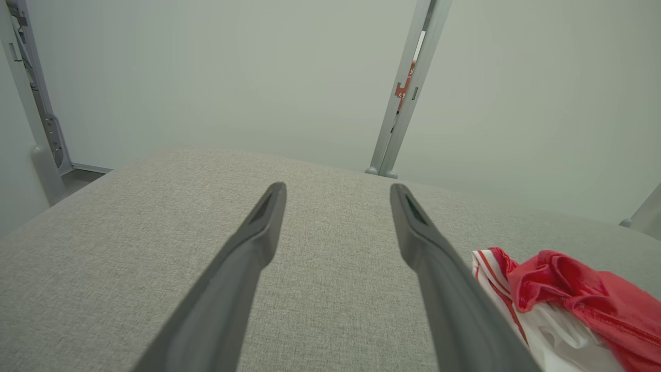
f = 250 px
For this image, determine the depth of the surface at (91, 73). 677 mm
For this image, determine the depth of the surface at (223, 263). 67 mm
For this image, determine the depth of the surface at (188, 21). 619 mm
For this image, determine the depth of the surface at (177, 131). 755 mm
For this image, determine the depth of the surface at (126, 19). 616 mm
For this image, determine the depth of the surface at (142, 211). 275 mm
